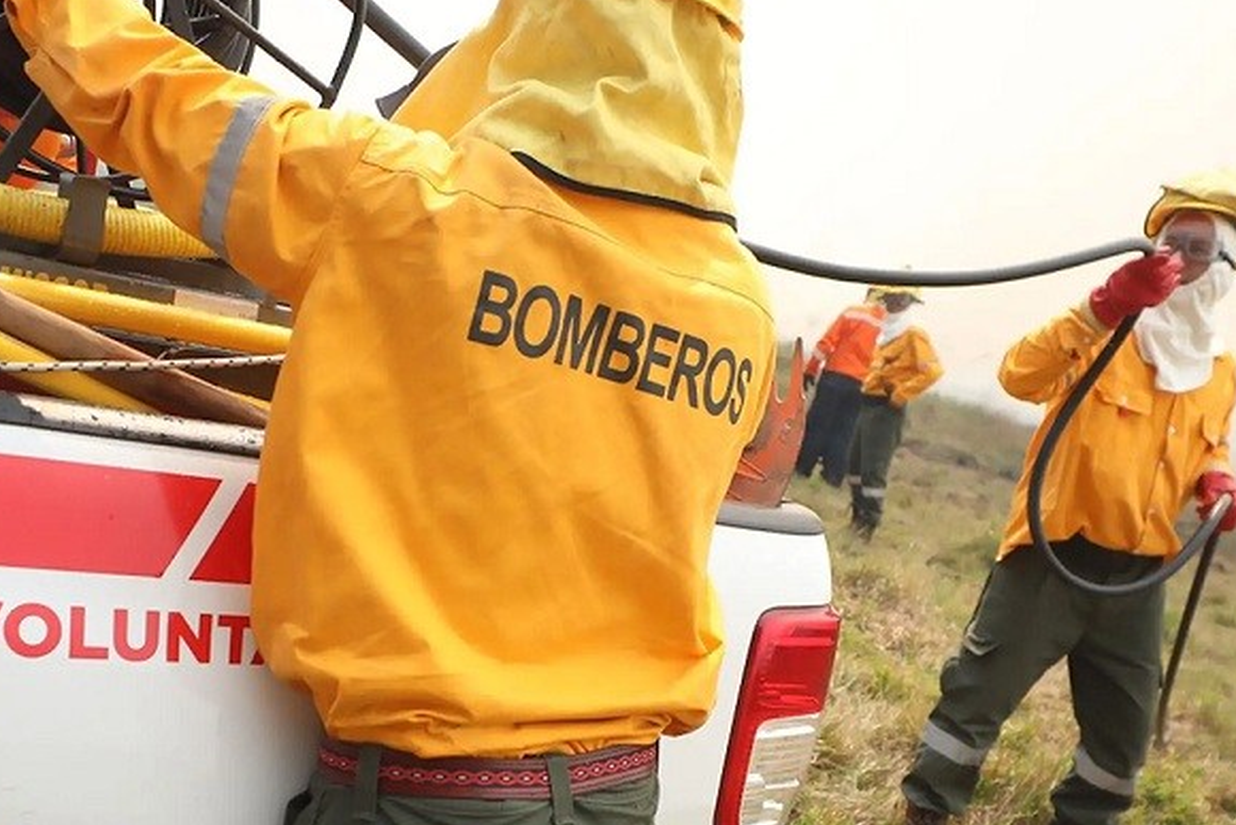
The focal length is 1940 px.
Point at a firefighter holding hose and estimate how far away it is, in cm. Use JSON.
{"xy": [1100, 510], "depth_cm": 472.9}
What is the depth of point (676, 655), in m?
2.543
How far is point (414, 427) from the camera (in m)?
2.394
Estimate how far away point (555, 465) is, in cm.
242.4
